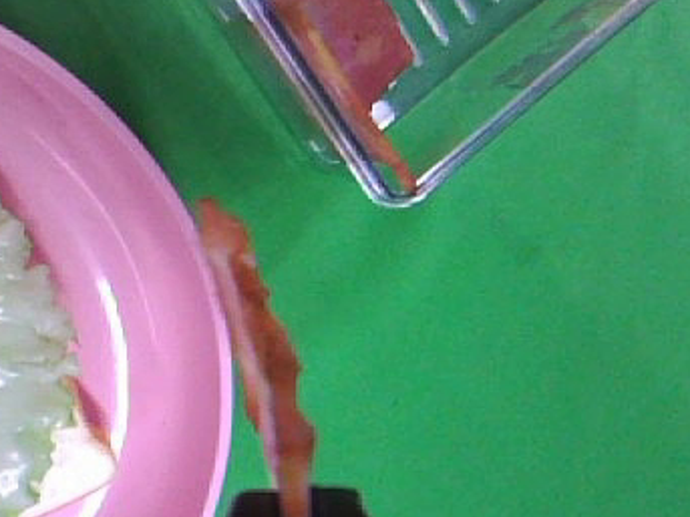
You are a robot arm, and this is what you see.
Estimate the distance from the camera to the spot at <119, 190>. Measure in mm. Digits only.
Answer:
248
How far off is the spot at <493, 222> from whoever took this picture (mm)? Digits only.
Answer:
316
what depth is the spot at <308, 216> at
Measure in mm. Digits only.
Answer:
291
